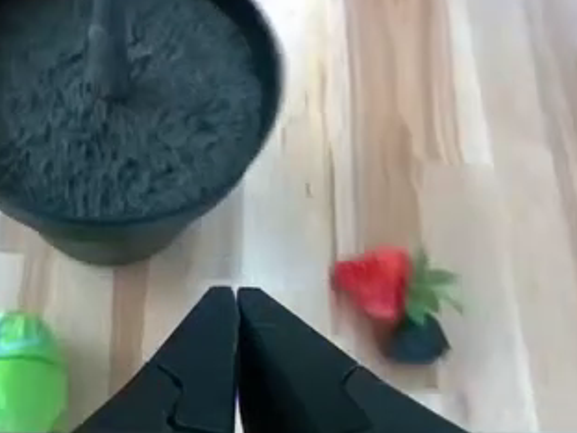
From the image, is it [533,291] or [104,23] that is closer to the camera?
[104,23]

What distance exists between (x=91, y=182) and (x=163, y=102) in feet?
0.128

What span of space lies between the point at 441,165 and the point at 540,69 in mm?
97

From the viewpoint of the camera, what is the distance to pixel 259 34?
213mm

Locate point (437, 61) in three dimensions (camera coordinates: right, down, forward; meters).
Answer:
(0.082, -0.087, 0.354)

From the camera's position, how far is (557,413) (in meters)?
0.286

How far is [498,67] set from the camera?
36.3cm

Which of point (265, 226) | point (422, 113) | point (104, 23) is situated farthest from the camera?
point (422, 113)

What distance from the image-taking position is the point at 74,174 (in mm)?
189

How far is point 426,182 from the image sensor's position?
1.050 feet

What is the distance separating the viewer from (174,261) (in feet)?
0.889

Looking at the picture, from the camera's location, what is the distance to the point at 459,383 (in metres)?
0.281

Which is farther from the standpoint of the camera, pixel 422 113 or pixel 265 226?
pixel 422 113

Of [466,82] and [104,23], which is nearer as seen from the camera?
[104,23]

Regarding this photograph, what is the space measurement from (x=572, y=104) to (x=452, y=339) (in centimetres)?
16.3

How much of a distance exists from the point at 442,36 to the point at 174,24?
0.197 m

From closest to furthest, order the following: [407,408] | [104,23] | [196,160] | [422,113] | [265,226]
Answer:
[407,408] → [104,23] → [196,160] → [265,226] → [422,113]

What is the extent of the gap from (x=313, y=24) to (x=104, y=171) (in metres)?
0.195

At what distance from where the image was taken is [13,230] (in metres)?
0.258

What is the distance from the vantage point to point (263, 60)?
21.2 cm

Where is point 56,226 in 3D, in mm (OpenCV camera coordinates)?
(-72, 3, 178)

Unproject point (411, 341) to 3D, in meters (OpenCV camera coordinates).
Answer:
(0.051, 0.053, 0.266)
